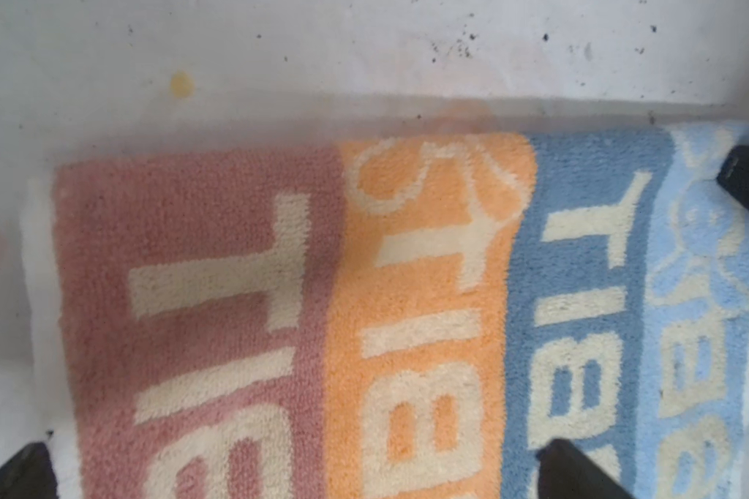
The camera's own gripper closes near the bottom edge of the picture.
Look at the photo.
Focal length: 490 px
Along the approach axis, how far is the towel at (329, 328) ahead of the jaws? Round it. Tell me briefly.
About 5 cm, forward only.

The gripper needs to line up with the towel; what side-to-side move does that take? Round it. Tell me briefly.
Roughly 1 cm right for the towel.

